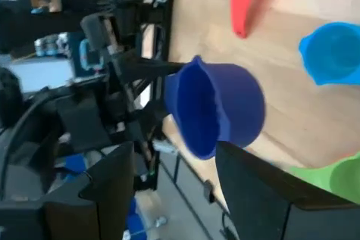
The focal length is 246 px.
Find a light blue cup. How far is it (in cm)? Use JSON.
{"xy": [339, 54], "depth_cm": 28.2}
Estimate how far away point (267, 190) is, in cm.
6.5
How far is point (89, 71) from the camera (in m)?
2.730
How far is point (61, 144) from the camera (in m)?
0.271
